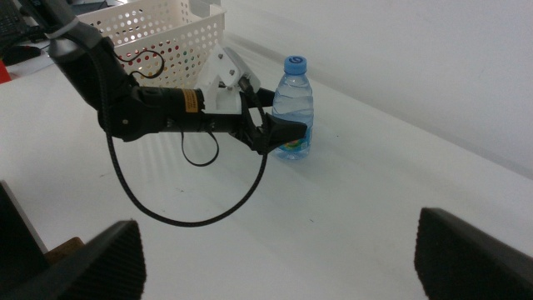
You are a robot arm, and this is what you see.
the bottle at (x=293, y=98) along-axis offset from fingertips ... 43.3 cm
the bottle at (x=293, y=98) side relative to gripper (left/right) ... Right
